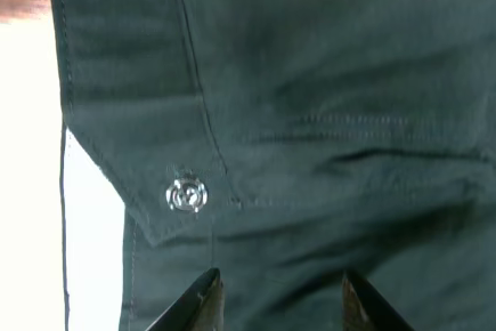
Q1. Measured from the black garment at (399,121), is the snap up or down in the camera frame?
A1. down

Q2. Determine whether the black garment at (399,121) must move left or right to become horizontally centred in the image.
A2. left

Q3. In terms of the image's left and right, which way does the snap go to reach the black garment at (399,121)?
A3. right

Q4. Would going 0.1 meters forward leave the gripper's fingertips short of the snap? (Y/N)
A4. N

